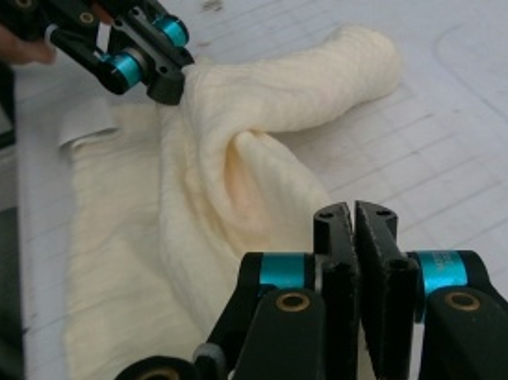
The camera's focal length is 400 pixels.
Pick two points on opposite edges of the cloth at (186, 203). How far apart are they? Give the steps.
Physical size ≈ 22.2 cm
Endpoints: (68, 307), (381, 33)
Apparent size = √((381 - 68)² + (307 - 33)²) = 416 px
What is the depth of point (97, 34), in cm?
19.3
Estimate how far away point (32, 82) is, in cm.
31.2
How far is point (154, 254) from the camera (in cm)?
20.6
